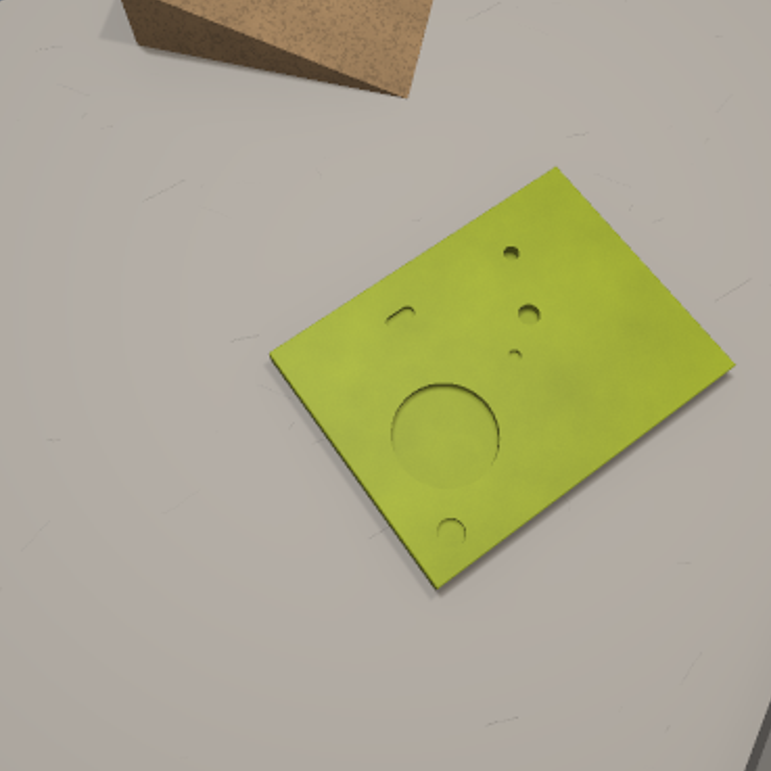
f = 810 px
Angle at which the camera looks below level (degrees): 72
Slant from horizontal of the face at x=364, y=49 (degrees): 16
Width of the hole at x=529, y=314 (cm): 1
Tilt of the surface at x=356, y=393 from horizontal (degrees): 0
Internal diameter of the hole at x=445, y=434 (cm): 5
